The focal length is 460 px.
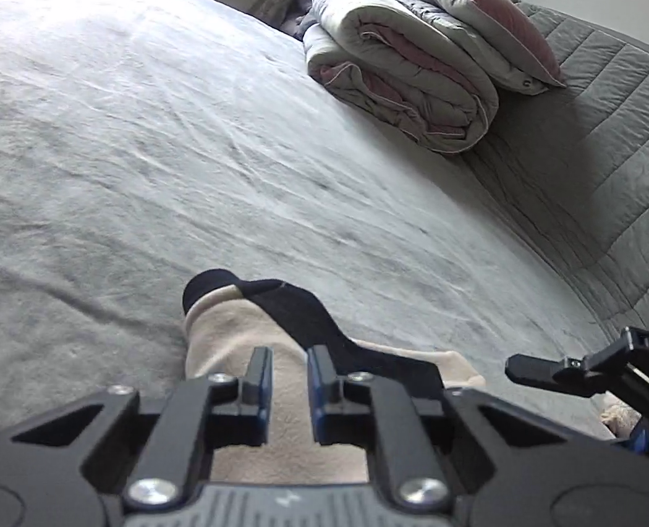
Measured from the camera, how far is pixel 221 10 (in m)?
1.211

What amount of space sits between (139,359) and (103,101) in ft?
1.000

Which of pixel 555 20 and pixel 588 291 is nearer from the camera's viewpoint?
pixel 588 291

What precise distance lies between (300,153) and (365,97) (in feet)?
1.834

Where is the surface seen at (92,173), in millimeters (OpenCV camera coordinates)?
(-174, -67, 312)

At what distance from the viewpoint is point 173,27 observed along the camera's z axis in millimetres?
766

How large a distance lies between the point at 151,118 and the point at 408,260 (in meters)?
0.328

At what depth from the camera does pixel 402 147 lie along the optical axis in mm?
997

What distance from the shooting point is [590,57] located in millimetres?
1125

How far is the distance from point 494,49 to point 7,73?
1160 millimetres

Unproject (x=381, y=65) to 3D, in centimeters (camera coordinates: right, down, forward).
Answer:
(14.6, -48.2, 105.1)

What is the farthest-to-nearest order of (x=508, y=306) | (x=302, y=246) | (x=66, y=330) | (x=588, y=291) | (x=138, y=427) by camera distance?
(x=588, y=291) > (x=508, y=306) > (x=302, y=246) > (x=66, y=330) > (x=138, y=427)

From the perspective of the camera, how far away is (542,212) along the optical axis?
1.052 metres

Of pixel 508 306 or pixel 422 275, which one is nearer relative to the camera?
pixel 422 275

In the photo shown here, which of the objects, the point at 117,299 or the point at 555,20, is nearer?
the point at 117,299

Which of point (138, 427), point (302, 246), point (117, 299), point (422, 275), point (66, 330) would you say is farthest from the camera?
point (422, 275)

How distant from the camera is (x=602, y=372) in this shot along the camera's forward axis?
212 millimetres

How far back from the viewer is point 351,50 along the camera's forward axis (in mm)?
1020

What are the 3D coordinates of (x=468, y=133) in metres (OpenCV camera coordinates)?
(0.395, -0.348, 1.175)

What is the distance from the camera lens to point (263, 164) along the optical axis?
51.3cm

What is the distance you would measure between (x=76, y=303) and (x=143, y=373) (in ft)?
0.176

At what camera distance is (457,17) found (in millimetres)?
1084

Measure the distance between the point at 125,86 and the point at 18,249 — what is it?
307mm
